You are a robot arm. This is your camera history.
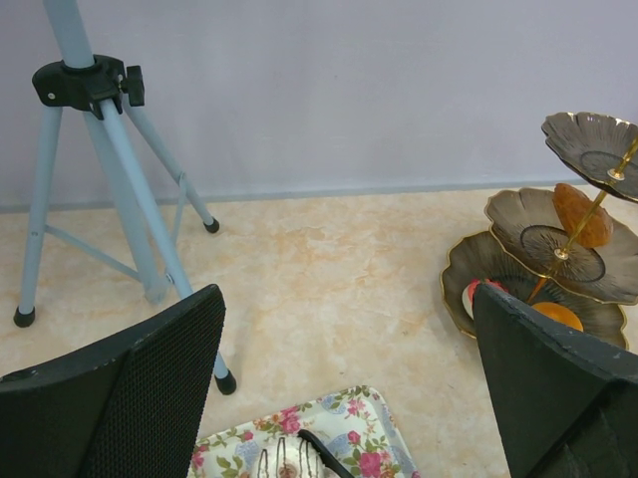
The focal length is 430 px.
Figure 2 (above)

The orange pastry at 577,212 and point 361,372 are 0.33 m apart.
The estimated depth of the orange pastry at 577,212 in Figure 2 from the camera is 0.50 m.
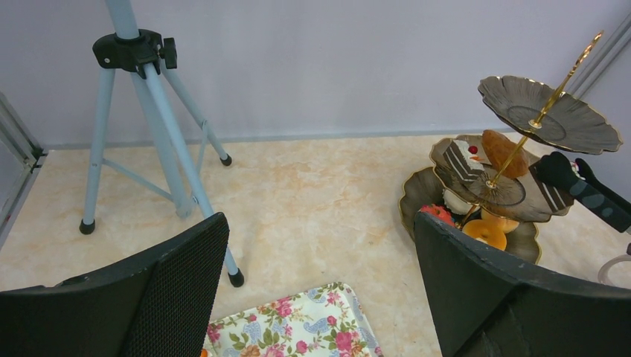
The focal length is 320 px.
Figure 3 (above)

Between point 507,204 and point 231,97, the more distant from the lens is point 231,97.
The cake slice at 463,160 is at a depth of 0.48 m.
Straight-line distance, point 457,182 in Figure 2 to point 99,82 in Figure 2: 0.61 m.
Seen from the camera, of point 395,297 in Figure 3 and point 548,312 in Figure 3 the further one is point 395,297 in Figure 3.
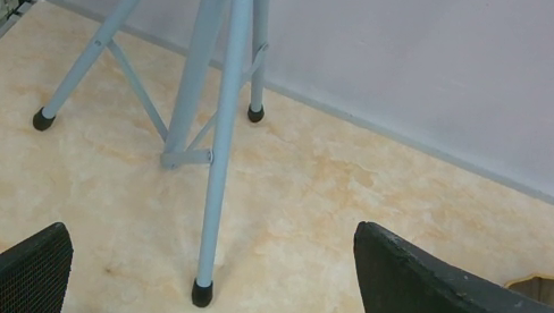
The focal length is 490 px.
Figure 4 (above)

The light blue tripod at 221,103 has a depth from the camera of 0.33 m.
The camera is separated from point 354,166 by 0.61 m.
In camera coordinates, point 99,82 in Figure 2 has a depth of 0.31 m.
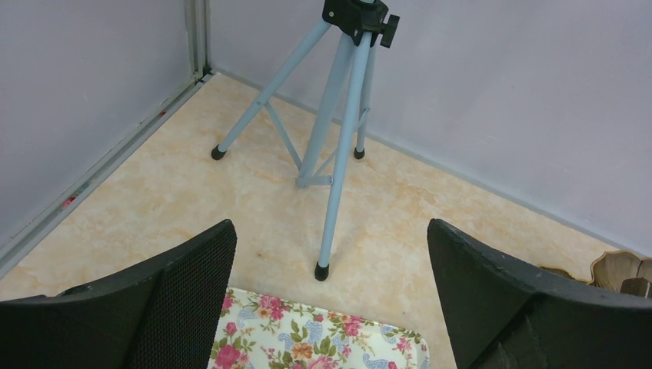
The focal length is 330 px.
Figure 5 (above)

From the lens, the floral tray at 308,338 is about 0.40 m away.
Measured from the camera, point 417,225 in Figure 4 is 0.59 m away.
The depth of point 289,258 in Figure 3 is 0.51 m.
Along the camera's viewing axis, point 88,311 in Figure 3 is 0.06 m out.
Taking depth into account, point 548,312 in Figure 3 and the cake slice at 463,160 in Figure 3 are 0.46 m apart.
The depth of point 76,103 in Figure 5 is 0.44 m.
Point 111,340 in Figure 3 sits 0.07 m from the camera.
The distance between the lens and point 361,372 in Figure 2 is 0.50 m.
